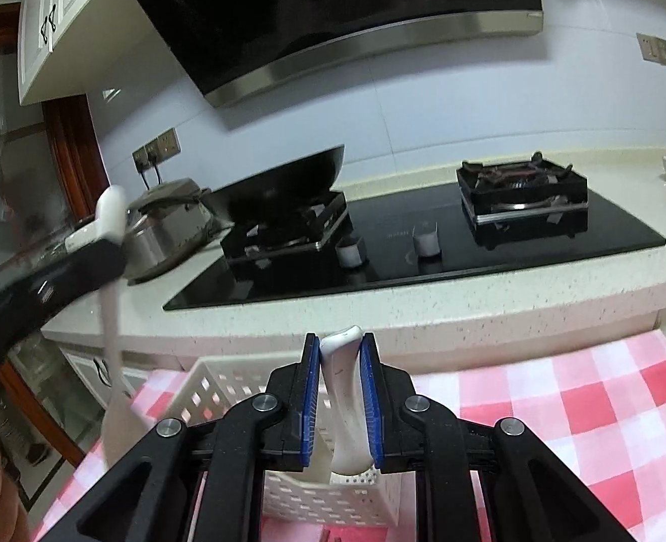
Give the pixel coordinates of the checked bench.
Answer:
(586,419)

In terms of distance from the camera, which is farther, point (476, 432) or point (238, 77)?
point (238, 77)

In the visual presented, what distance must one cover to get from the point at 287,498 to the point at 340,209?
1.844 feet

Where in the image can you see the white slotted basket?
[214, 389]

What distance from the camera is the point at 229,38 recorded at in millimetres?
565

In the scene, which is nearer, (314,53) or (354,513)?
(354,513)

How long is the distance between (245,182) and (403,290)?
11.39 inches

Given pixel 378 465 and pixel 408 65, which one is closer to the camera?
pixel 378 465

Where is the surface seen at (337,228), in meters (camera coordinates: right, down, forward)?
(0.008, -0.084, 0.605)

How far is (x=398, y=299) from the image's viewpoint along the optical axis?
1.086 ft

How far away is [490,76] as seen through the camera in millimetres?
604

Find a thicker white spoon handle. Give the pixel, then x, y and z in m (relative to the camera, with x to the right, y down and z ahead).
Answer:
[343, 399], at (0.004, 0.054, 0.123)

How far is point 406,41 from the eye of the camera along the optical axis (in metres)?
0.566

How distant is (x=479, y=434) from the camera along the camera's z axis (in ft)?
0.229

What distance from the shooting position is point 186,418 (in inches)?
7.70

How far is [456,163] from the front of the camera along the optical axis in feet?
2.438

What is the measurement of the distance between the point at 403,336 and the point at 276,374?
21.7 cm

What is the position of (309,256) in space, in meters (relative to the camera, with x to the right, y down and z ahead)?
(-0.039, -0.025, 0.515)

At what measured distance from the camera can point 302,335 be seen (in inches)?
12.78

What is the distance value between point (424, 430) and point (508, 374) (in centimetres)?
29.0
